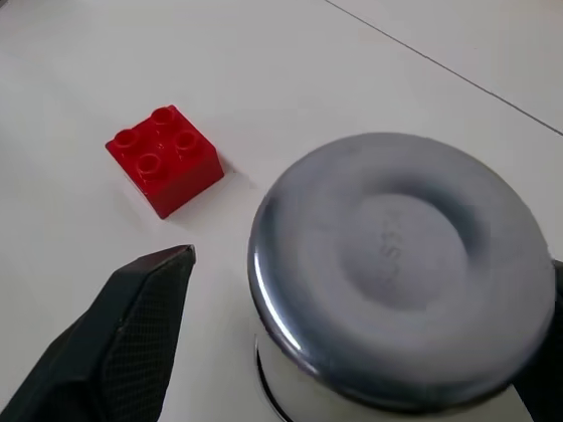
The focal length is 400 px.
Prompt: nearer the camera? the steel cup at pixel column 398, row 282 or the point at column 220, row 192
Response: the steel cup at pixel column 398, row 282

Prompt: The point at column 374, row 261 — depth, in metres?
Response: around 0.063 meters

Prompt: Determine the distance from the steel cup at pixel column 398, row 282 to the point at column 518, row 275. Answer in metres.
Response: around 0.021 meters

